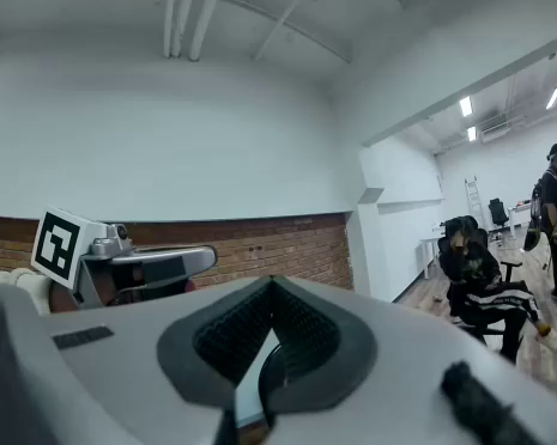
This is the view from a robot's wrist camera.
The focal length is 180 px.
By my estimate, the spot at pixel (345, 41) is 1.42 meters from the camera.
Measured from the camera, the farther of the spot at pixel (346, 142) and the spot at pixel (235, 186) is the spot at pixel (346, 142).
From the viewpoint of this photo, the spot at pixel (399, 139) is 3.17 meters away.
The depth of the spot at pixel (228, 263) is 1.28 meters.
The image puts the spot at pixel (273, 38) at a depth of 1.24 meters.
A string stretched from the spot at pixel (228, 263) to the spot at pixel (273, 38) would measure 2.14 meters.
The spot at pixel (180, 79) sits 1.03 meters from the camera.
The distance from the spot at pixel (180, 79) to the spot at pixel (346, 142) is 1.79 meters.
